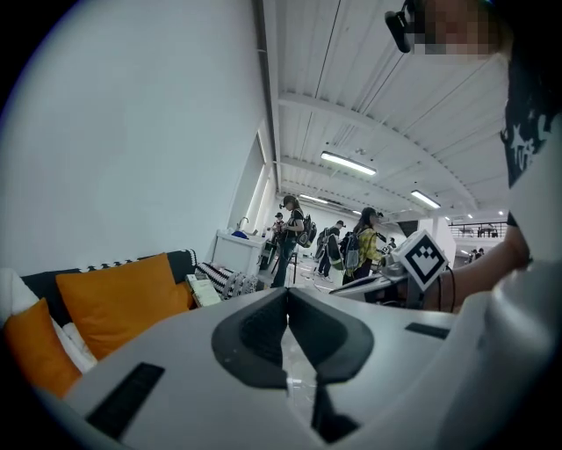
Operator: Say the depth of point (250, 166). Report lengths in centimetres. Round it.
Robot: about 241 cm
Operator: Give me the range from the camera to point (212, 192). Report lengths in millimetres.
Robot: about 1102 mm
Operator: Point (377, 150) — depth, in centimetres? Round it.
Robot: about 208 cm
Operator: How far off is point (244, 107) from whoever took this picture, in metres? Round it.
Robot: about 1.12 m
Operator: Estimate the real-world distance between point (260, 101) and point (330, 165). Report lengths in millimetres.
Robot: about 2369 mm
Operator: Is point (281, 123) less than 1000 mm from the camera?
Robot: nope
